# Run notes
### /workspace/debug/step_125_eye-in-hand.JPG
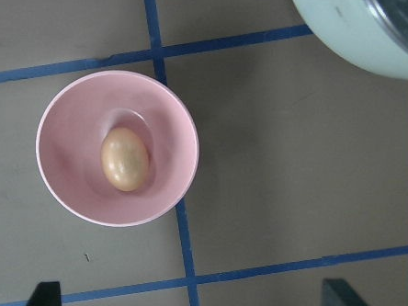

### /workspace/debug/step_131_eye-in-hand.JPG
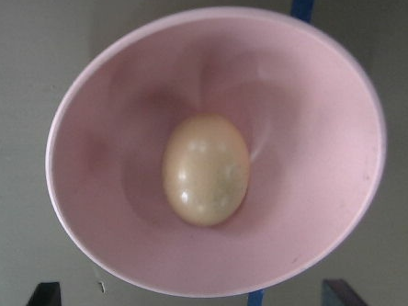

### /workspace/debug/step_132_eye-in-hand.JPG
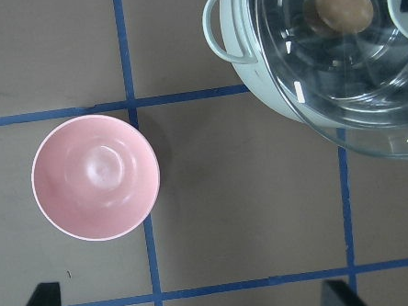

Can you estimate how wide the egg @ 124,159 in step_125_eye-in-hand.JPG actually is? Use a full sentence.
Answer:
In reality, the egg @ 124,159 in step_125_eye-in-hand.JPG is 43 millimeters wide.
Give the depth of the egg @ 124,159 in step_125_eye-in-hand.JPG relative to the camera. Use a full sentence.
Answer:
In camera coordinates, the egg @ 124,159 in step_125_eye-in-hand.JPG has a depth of 373 millimeters.
